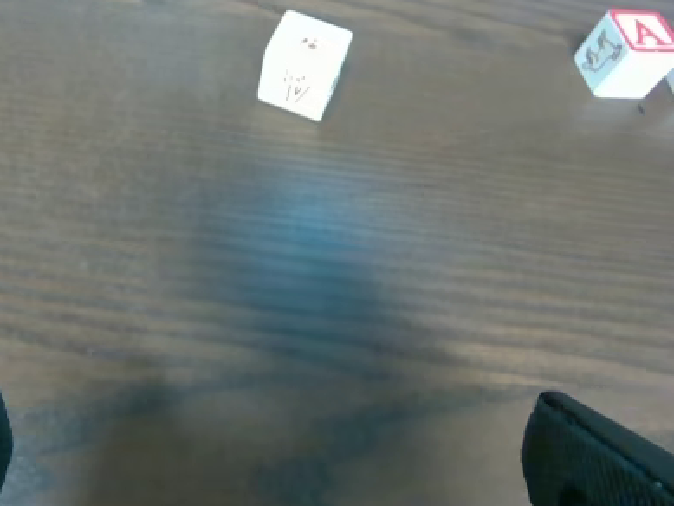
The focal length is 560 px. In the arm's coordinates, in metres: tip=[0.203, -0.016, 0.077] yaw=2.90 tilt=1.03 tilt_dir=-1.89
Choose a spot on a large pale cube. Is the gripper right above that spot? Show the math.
Large pale cube: pixel (629, 52)
Where the gripper would land: (220, 488)
Error right in the picture ≈ 0.184 m
Error up in the picture ≈ 0.186 m
Picture right, in the arm's axes = (cos(yaw), sin(yaw)) = (cos(2.90), sin(2.90)) = (-0.971, 0.239)
Picture up, in the arm's axes = (-sin(yaw), cos(yaw)) = (-0.239, -0.971)
Move = error right · picture right + error up · picture up = 0.184 · (-0.971, 0.239) + 0.186 · (-0.239, -0.971) = (-0.223, -0.137) m
Target = tip + move = (0.203, -0.016) + (-0.223, -0.137) = (-0.020, -0.153) m
Length of the move = √((-0.223)² + (-0.137)²) = 0.262 m
Lined up (within 0.02 m)? 0.262 ≥ 0.02, so no
